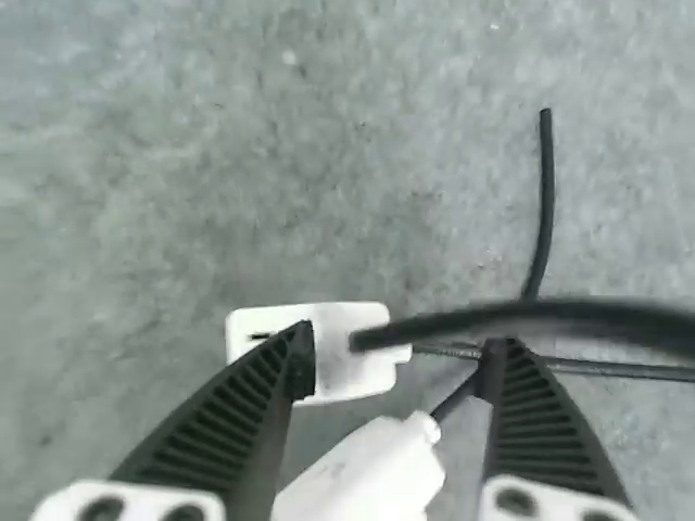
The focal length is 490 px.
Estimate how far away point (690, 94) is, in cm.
19.1
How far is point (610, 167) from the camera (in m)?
0.184
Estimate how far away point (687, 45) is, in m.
0.193
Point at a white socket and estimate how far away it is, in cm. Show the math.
Position in the image: (337, 380)
Endpoints: (315, 303), (323, 404)
Size in the image = √((323 - 315)² + (404 - 303)²) = 101 px
Real size ≈ 3.1 cm
Depth = focal length × real size / size in the image = 490 × 3.1 / 101 = 15.0 cm
